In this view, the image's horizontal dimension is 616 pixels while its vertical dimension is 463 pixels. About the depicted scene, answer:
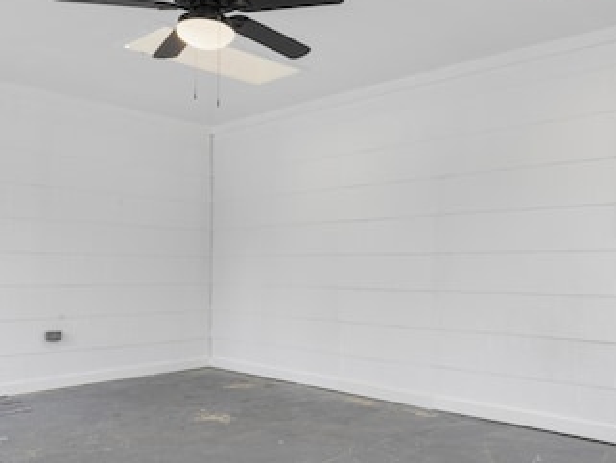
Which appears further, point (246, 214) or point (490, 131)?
point (246, 214)

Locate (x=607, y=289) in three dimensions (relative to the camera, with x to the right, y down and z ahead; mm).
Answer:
(1902, 367, 3681)

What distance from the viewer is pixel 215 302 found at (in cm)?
649

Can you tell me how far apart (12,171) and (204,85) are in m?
1.76

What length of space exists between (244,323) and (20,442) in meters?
2.64

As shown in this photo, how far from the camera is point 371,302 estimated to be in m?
5.04

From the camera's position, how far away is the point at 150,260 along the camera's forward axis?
6.12 meters

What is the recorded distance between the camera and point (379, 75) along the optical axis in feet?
15.8

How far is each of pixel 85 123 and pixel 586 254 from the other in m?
4.42

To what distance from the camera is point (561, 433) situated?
3.78m

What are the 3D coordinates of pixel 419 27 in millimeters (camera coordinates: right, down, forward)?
(719, -1288, 3863)

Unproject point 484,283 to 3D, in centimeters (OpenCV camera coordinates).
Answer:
(129, 38, 429)

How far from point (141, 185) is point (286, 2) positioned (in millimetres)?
3721

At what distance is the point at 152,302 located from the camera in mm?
6093

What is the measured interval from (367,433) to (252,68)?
299 centimetres

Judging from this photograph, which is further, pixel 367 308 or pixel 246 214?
pixel 246 214

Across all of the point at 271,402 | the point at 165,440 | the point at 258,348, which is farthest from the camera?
the point at 258,348

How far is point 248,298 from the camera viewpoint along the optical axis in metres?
6.14

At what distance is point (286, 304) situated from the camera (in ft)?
18.8

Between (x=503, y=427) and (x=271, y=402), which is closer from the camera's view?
(x=503, y=427)

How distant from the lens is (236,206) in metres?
6.32

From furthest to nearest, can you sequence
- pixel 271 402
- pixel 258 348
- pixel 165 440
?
1. pixel 258 348
2. pixel 271 402
3. pixel 165 440

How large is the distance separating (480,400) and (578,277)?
1.14 metres
